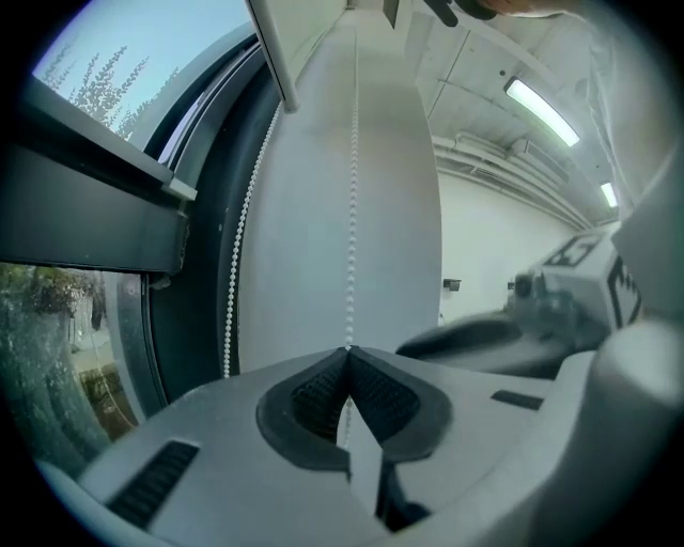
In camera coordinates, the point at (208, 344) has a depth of 13 cm.
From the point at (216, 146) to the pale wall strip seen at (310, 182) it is 13 cm.
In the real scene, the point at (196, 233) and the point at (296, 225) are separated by 11 cm, point to point.
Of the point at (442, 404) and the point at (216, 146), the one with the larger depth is the point at (216, 146).
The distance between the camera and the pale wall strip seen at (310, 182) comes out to 17 cm.
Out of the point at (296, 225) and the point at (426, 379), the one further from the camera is the point at (296, 225).
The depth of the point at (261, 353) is 16 cm.
